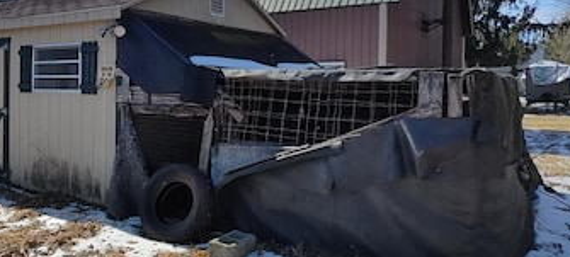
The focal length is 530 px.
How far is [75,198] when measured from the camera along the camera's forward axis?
6.30 meters

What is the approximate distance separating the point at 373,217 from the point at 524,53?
77.2 ft

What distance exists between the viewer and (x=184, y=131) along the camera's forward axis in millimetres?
5515

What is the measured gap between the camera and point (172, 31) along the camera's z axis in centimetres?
627

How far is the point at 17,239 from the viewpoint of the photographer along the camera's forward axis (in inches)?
184

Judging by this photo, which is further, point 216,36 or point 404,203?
point 216,36

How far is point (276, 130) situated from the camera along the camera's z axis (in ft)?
17.1

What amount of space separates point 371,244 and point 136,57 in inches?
121

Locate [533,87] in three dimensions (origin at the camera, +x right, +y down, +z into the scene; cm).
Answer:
(1106, -196, 2694)

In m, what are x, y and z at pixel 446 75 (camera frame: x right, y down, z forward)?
(1.20, -0.41, 4.37)

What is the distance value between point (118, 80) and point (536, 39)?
75.2 ft

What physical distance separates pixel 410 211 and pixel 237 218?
5.47 ft

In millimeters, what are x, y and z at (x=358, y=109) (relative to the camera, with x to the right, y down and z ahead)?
(644, -182, 5153)

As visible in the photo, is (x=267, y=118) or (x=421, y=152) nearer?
(x=421, y=152)

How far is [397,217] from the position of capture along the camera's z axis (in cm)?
441

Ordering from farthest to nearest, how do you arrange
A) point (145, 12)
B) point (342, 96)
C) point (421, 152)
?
point (145, 12) → point (342, 96) → point (421, 152)

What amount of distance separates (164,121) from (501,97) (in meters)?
3.11

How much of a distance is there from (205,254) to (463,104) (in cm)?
239

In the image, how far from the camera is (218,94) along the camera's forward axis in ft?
17.5

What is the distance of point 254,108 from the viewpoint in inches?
209

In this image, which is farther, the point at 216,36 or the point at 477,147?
the point at 216,36

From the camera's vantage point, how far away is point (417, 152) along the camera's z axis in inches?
165

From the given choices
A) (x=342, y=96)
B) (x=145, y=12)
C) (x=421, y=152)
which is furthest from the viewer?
(x=145, y=12)
